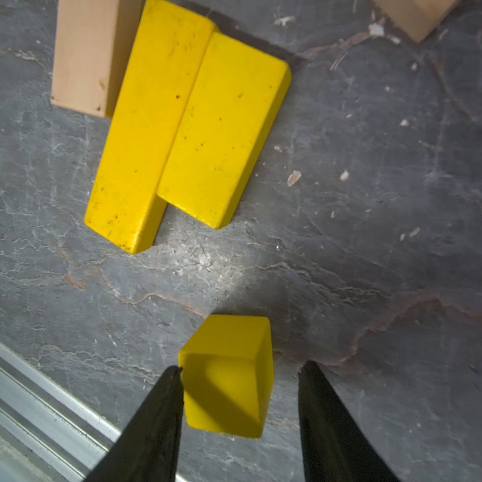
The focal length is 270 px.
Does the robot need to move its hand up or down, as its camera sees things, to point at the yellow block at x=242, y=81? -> Up
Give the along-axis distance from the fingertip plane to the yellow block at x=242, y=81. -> 0.045m
